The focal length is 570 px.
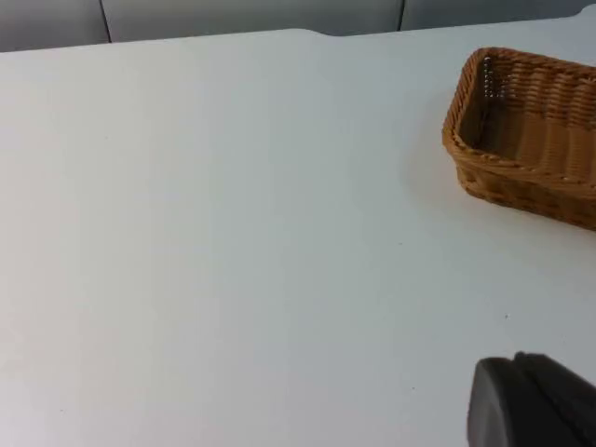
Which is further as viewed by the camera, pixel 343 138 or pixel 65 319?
pixel 343 138

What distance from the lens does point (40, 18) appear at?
2.322ft

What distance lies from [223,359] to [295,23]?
1.667ft

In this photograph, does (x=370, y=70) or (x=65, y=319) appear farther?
(x=370, y=70)

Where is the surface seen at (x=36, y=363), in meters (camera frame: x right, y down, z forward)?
(-0.201, 0.098, 0.437)

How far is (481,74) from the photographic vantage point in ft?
1.999

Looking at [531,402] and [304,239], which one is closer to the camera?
[531,402]

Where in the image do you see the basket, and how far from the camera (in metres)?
(526, 130), 0.617 metres

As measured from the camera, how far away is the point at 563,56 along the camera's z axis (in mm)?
713

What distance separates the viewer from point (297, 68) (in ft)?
2.283

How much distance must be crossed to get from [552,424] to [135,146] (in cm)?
56.6

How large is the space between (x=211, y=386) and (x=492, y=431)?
1.125 ft

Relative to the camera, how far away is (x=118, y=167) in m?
0.580

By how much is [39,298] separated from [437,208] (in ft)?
1.183

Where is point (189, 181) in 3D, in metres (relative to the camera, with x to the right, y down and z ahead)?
(-0.111, -0.052, 0.567)

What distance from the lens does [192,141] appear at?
60.6 cm

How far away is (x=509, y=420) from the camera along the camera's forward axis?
0.093m

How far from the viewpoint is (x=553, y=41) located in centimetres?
73.8
